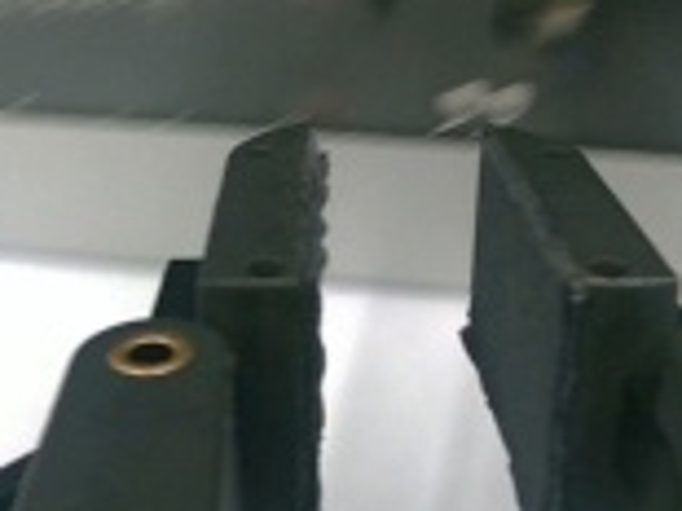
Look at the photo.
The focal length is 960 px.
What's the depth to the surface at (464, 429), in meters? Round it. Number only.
0.14
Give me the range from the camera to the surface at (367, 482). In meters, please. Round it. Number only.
0.14
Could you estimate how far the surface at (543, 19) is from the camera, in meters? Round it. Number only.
0.10
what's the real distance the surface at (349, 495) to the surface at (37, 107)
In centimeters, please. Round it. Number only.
7
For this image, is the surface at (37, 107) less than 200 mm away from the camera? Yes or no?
Yes.
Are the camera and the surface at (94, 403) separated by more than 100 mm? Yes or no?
No.
